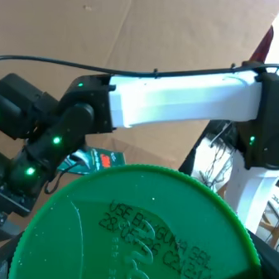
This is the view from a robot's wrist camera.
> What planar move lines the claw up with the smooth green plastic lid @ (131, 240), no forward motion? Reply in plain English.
Go 0.0 in right and 0.7 in up.
